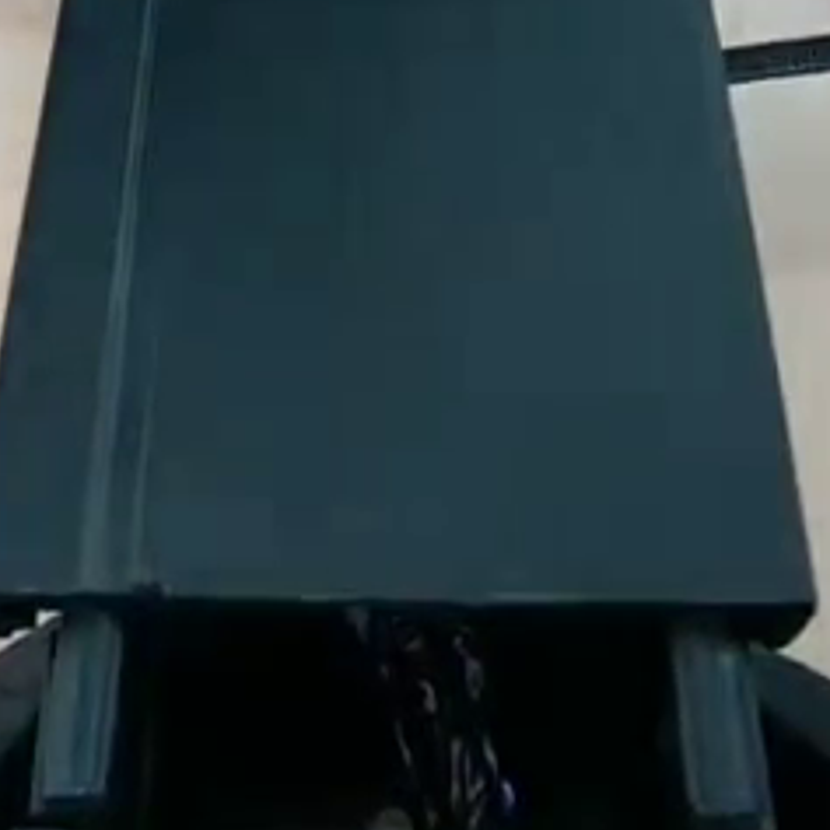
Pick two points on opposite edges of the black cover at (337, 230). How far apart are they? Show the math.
Real span ≈ 6.2 cm
Edge pixels: (27, 226), (752, 236)
Span in the image = √((752 − 27)² + (236 − 226)²) = 725 px
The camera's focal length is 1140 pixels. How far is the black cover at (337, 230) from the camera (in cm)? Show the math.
Depth = focal length × real span / span in the image = 1140 × 6.2 / 725 = 9.7 cm
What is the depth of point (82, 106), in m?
0.104
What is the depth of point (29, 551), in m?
0.086
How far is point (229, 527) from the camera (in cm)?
8.6
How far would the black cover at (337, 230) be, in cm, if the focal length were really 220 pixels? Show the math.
Depth = focal length × real span / span in the image = 220 × 6.2 / 725 = 1.9 cm
